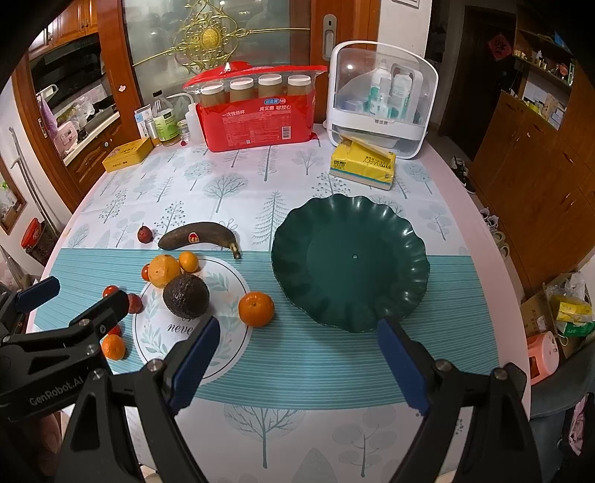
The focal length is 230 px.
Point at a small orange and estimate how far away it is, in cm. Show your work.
Position in the image: (255, 307)
Endpoints: (238, 309), (274, 309)
Size in pixels = 274 - 238 = 36 px
True size ≈ 4.4 cm
Depth = focal length · true size / size in pixels = 230 · 4.4 / 36 = 28.1 cm
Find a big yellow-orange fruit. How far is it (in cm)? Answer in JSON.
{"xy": [164, 267], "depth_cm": 28.2}
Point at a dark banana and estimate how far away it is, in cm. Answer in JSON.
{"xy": [203, 232], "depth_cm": 34.0}
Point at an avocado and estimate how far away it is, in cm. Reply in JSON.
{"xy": [186, 292], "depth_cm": 25.8}
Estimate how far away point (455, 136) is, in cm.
218.7
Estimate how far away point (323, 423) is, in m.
0.213
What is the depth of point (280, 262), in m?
0.316
